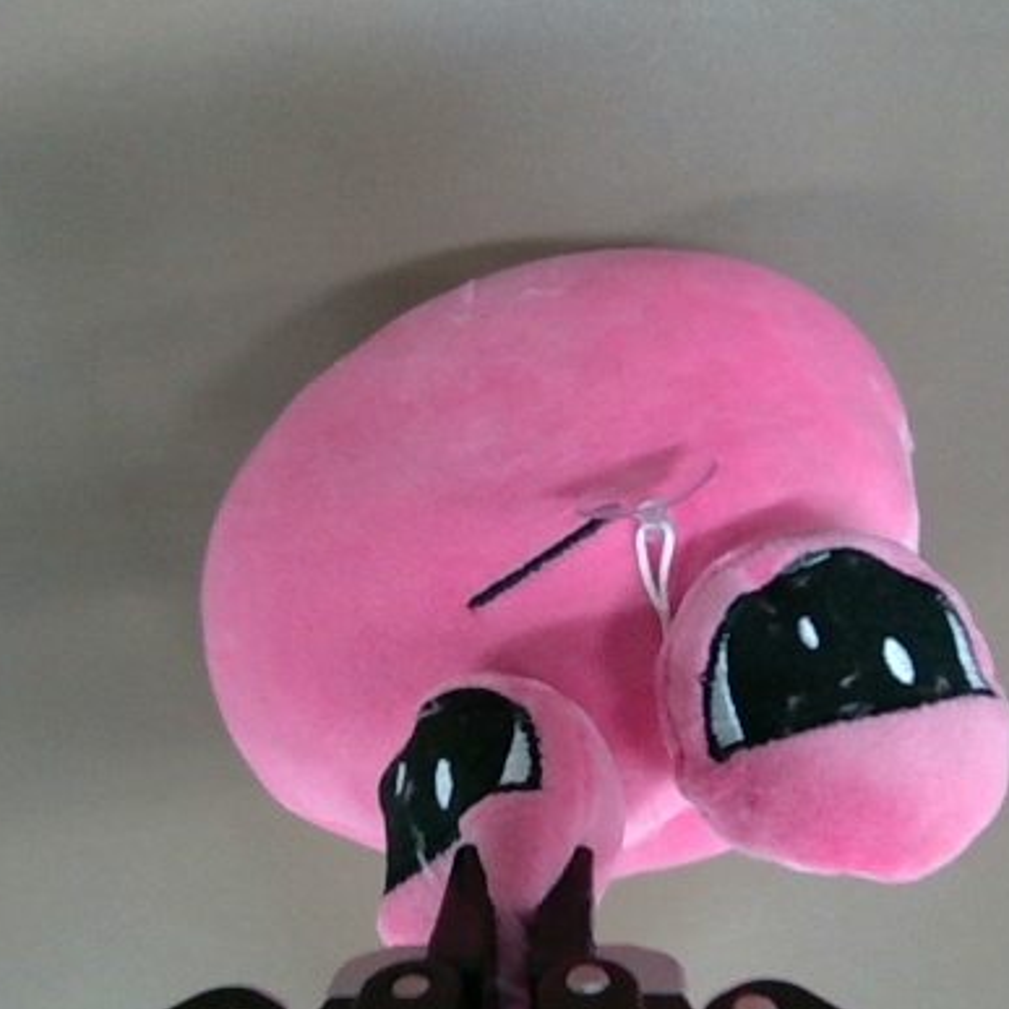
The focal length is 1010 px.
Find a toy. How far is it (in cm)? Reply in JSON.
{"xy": [569, 580], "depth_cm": 21.0}
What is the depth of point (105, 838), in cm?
39.9
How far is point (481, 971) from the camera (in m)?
0.125
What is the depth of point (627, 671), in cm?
21.2
